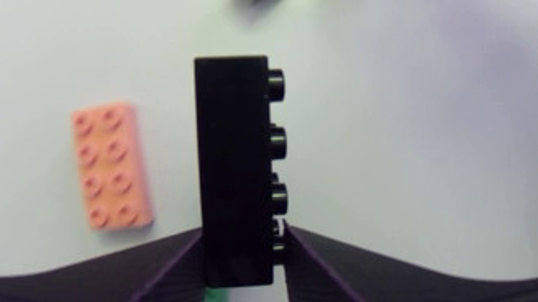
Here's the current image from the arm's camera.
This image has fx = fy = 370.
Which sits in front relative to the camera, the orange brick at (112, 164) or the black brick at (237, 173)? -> Of the orange brick at (112, 164) and the black brick at (237, 173), nearest the camera position is the black brick.
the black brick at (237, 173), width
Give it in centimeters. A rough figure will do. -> The black brick at (237, 173) is roughly 2 centimeters across.
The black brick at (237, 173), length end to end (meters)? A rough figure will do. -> Along its longest axis, the black brick at (237, 173) measures 0.07 meters.
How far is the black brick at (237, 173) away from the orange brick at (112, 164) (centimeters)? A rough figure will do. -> Going straight from the black brick at (237, 173) to the orange brick at (112, 164) covers 9 centimeters.
